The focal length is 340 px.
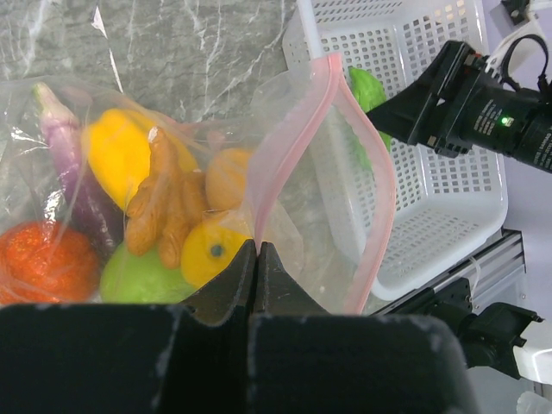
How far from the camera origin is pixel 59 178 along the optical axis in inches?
11.05

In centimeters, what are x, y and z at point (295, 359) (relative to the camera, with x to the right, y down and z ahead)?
(0.2, 1.4, 3.0)

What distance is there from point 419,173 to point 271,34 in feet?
0.977

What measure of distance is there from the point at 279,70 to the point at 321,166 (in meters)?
0.125

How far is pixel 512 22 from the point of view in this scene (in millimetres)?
311

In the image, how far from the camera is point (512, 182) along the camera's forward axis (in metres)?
0.656

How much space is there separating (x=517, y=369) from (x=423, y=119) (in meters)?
0.334

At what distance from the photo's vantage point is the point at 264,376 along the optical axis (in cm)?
2.9

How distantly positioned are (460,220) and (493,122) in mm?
194

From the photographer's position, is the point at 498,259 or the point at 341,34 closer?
the point at 341,34

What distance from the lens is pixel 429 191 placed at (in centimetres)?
52.0

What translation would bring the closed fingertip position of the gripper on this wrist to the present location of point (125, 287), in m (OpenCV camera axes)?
(-0.101, 0.039, 0.092)

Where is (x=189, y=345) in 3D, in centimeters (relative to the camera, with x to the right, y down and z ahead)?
(-1.1, 1.7, 4.1)

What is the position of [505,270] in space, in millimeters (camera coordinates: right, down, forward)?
(457, 121, 660)

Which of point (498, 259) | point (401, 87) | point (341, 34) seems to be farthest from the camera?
point (498, 259)

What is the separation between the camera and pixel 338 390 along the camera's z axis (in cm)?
2.9

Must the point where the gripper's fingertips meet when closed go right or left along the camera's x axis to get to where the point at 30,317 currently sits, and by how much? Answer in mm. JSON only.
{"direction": "left", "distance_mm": 18}

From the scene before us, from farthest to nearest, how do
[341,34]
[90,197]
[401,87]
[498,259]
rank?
1. [498,259]
2. [401,87]
3. [341,34]
4. [90,197]

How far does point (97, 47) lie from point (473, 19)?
42.4 centimetres

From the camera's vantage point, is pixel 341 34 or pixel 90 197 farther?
pixel 341 34

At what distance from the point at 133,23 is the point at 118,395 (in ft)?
1.221

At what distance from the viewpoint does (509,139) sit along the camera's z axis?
30.2 cm

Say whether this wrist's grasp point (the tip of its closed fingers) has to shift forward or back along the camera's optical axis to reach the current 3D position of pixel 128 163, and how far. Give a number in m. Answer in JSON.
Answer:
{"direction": "forward", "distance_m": 0.102}

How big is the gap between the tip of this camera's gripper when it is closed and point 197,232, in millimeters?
94

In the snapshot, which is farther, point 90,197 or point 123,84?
point 123,84

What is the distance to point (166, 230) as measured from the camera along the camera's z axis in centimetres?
23.6

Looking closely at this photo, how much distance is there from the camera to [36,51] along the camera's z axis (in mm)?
288
